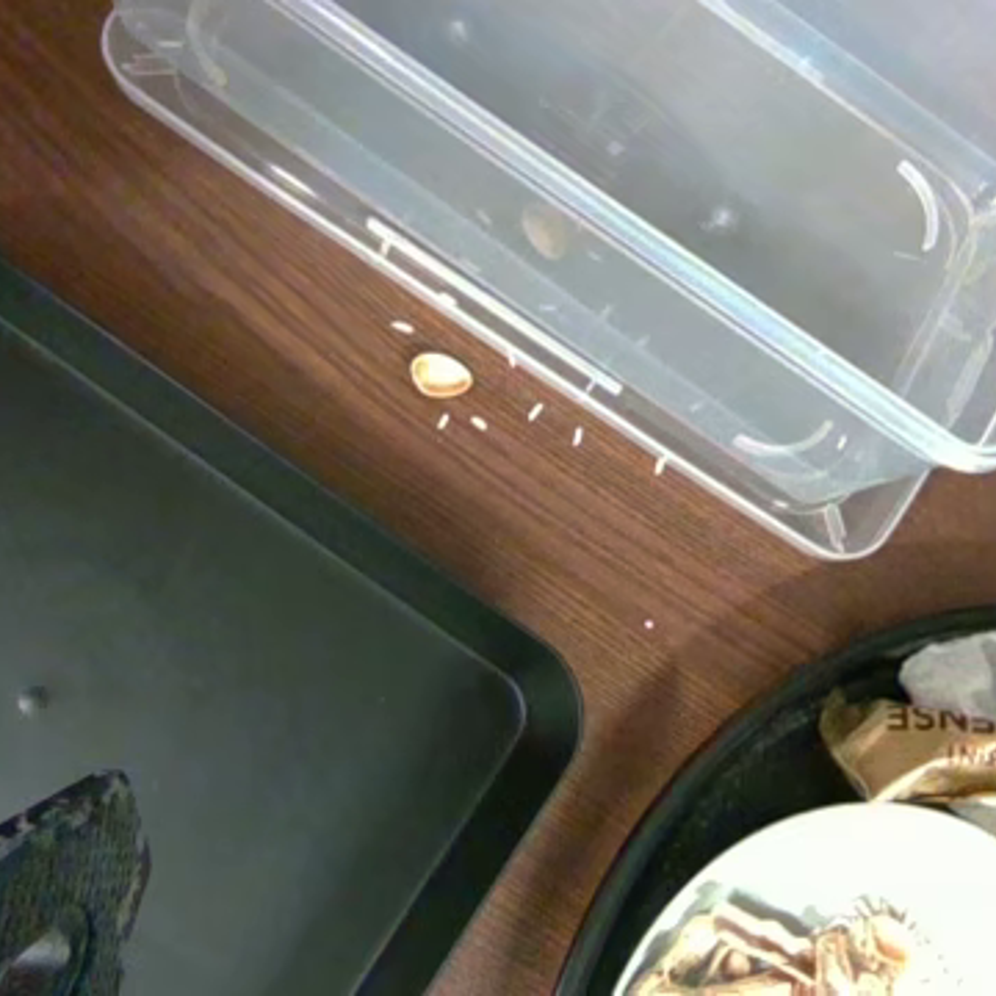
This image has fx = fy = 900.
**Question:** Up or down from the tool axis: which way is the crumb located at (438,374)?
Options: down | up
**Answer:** down

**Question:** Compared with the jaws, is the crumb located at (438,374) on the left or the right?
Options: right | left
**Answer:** left

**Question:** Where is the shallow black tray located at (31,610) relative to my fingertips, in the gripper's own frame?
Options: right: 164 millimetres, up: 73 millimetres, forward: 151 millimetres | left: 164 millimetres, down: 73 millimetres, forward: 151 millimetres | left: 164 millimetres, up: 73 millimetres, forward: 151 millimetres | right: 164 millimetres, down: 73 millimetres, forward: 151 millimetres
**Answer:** left: 164 millimetres, down: 73 millimetres, forward: 151 millimetres

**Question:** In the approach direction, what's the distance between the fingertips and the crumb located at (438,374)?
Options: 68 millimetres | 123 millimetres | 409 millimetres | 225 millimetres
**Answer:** 225 millimetres

